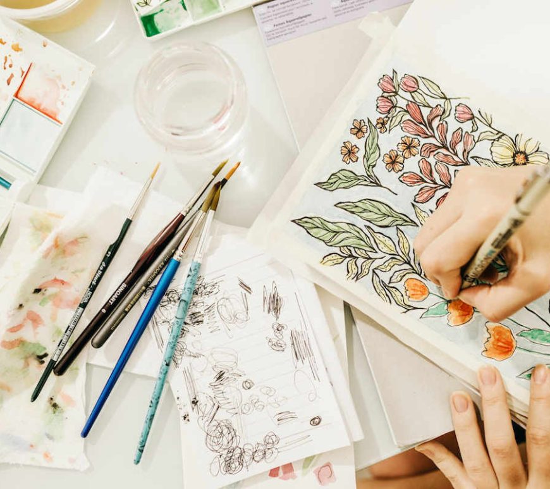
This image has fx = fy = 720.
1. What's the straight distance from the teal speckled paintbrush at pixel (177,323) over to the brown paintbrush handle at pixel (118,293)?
Around 0.042m.
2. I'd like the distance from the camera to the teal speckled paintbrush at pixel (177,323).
Around 0.447m.
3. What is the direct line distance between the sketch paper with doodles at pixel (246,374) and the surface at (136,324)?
Around 0.075m.
